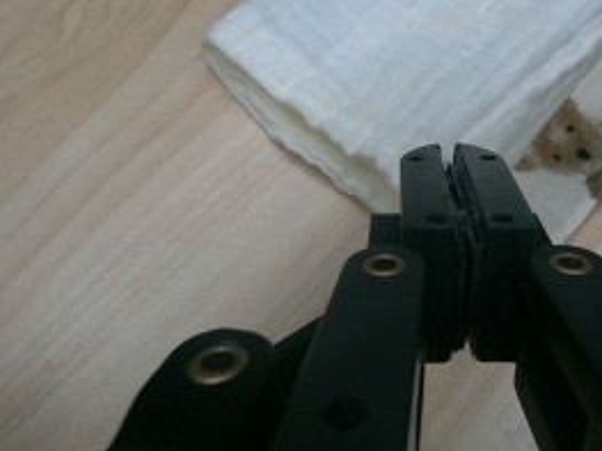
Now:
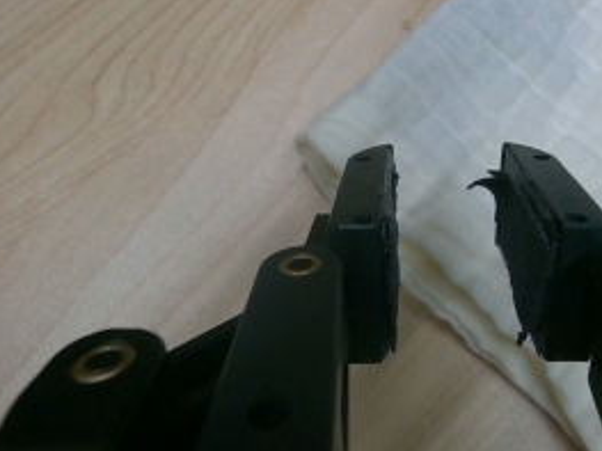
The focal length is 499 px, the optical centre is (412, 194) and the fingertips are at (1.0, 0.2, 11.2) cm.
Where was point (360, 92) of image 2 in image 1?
[247, 2]
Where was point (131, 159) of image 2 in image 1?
[89, 66]
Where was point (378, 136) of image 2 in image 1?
[259, 32]
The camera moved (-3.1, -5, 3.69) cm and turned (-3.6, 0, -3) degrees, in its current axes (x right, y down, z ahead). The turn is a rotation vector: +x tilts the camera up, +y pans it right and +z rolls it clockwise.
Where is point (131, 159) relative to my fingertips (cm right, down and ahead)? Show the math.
Match in image 1: (89, 66)
Lens distortion: small
With the camera's turn undone = (89, 66) rotated by (3.6, 0, 3) degrees = (91, 15)
Disparity in y = 15 − 159 = -144 px
Pixels from centre = 15 − 194 = -179 px
Depth = (focal length × move down − pixels from centre × move ahead) / disparity = (499 × (-5) − (-179) × 3.69) / (-144) = (-2495 − (-660.51)) / (-144) = -1834.49 / (-144) = 12.7 cm
Right of the camera = (x − centre x) × depth / focal length = (131 − 412) × 12.7 / 499 = -7.2 cm
Down from the camera = (y − centre y) × depth / focal length = (159 − 194) × 12.7 / 499 = -0.9 cm
From the fingertips = (right, down, depth) − fingertips = (-7.2, -0.9, 12.7) − (1.0, 0.2, 11.2) = (-8.2, -1.1, 1.5) cm
Would closing now pinch that exact spot? no
